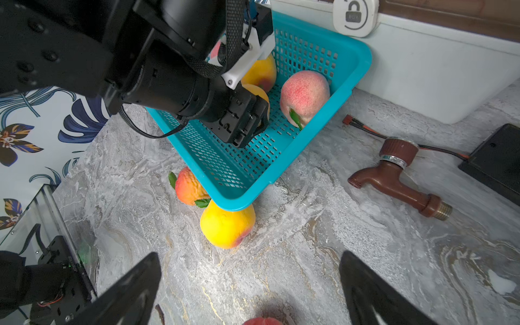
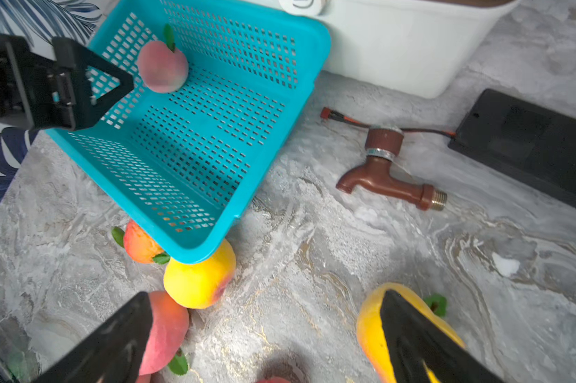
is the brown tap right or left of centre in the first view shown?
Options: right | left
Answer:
right
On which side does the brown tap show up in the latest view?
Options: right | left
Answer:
right
